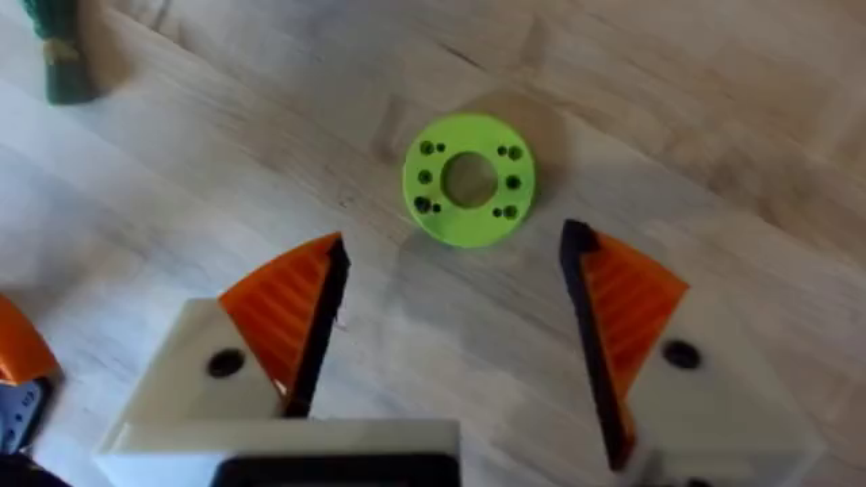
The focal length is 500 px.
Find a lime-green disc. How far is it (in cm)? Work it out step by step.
Location: (470, 179)
Edge pixels: (403, 180), (535, 180)
Apparent span = 535 − 403 = 132 px
Actual span ≈ 8.5 cm
Distance = focal length × actual span / apparent span = 500 × 8.5 / 132 = 32.2 cm
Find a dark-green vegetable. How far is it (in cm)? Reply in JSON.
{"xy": [58, 56], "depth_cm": 35.6}
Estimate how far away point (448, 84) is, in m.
0.340
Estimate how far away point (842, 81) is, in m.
0.308
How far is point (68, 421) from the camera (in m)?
0.395
